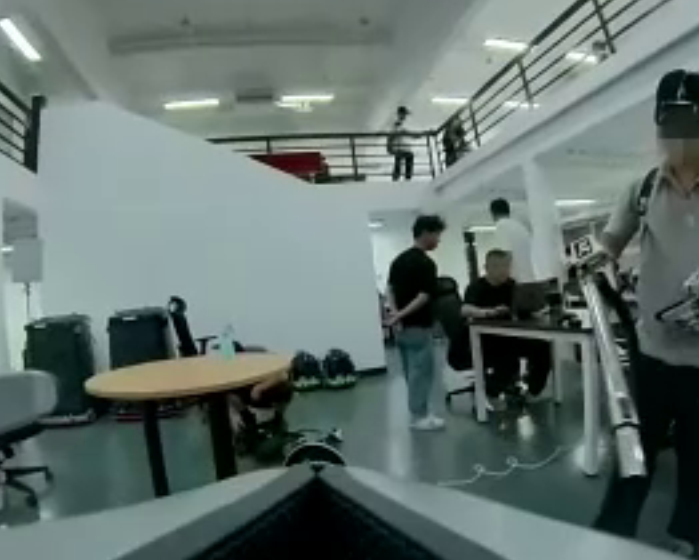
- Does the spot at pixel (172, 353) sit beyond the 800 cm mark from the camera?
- Nope.
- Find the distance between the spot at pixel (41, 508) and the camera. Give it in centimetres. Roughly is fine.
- Looks like 163 cm.
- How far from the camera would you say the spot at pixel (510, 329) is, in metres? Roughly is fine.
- Depth: 2.20 m.
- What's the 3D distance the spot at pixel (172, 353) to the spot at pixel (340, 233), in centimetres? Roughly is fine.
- They're about 216 cm apart.
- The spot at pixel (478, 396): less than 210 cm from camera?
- Nope.
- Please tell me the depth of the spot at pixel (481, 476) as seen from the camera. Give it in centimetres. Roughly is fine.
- It's 185 cm away.
